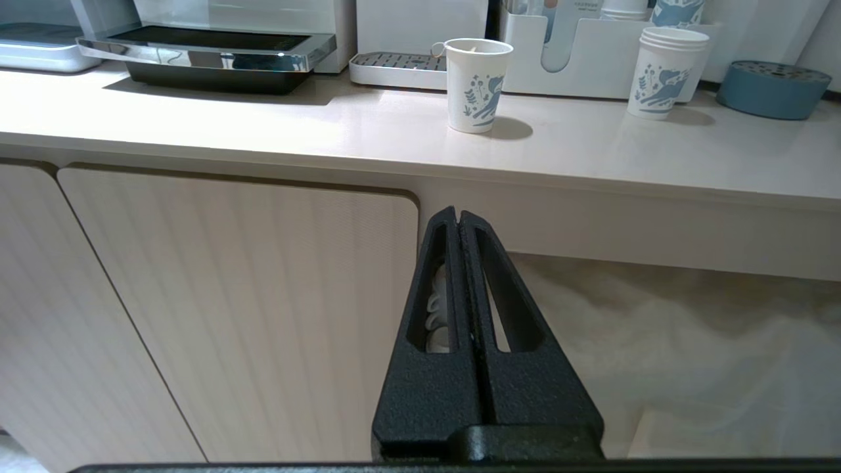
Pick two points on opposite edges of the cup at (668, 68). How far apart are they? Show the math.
Real size ≈ 11.1 cm
Edge pixels: (659, 119), (676, 29)
Apparent size = √((676 − 659)² + (119 − 29)²) = 92 px
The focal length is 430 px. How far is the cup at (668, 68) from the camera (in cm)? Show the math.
Distance from the camera = focal length × real size / apparent size = 430 × 11.1 / 92 = 51.9 cm
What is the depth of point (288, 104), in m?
0.544
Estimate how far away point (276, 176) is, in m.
0.446
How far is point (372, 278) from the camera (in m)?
0.507
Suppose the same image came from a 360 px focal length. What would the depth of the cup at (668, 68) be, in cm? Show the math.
Distance from the camera = focal length × real size / apparent size = 360 × 11.1 / 92 = 43.4 cm
